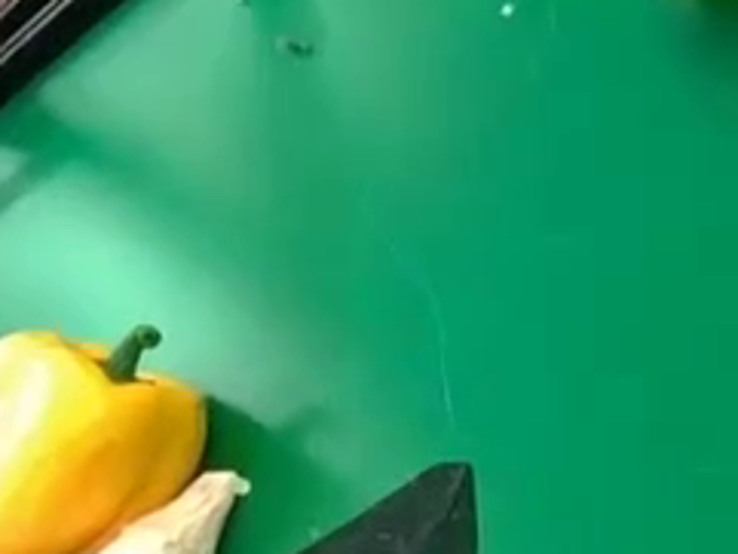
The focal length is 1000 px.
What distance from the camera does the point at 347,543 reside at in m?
0.083

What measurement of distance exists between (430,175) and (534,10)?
2.91 inches

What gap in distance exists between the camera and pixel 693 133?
0.956ft

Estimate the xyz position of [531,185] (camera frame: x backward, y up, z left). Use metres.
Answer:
(-0.332, 0.031, -0.055)

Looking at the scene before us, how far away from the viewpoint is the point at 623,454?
259mm

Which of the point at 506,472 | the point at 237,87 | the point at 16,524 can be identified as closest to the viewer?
the point at 506,472

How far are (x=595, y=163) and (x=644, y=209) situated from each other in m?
0.029

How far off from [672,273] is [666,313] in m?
0.013

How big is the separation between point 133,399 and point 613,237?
0.568 ft

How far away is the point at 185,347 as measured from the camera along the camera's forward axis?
0.435 metres

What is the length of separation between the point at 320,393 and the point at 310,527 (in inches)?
1.94

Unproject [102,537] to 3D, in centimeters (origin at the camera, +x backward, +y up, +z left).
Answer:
(-35.3, -8.7, 8.6)

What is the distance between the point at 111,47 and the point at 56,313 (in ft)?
0.612

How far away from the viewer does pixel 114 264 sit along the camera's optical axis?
50.8cm

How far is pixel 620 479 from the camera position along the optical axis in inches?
10.08

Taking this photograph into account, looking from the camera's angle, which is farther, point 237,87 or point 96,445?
point 237,87

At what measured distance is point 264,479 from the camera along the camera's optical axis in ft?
1.182

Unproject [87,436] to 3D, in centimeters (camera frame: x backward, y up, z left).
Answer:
(-34.9, -5.3, 8.9)

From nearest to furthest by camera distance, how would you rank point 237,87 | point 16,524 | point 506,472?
point 506,472 → point 16,524 → point 237,87

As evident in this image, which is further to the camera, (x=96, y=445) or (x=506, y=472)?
(x=96, y=445)

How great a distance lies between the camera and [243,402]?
389 mm

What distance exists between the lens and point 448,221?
13.89 inches
